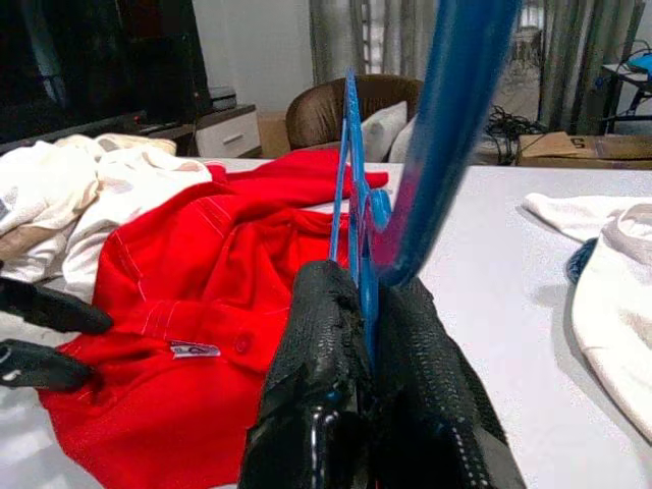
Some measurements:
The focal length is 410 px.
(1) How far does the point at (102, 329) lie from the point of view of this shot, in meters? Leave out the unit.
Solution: 0.285
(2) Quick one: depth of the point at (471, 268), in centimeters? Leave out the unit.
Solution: 39.3
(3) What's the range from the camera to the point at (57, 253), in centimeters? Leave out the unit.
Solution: 41.4
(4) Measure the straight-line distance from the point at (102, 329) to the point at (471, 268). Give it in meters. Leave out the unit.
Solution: 0.313
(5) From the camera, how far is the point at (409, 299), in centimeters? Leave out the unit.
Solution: 7.3
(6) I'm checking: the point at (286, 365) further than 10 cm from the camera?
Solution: no
